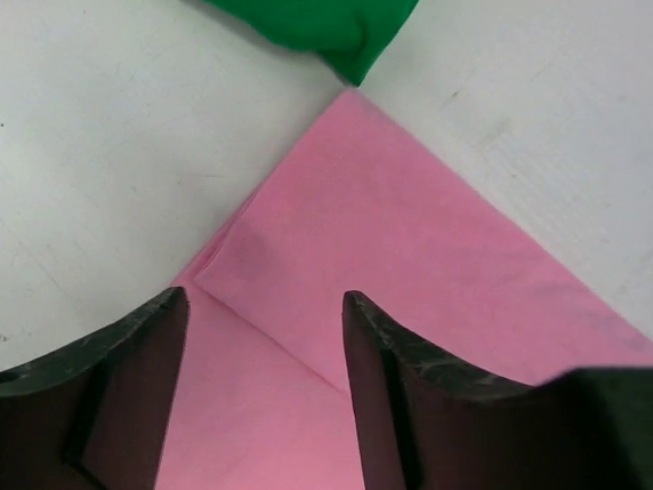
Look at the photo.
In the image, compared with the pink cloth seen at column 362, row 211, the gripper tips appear lower.
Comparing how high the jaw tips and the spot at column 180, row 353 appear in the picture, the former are higher.
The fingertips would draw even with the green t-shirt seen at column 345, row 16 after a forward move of 137 millimeters.
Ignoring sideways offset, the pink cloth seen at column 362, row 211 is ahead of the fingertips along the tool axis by 90 millimeters.
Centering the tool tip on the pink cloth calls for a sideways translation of 50 millimeters right.
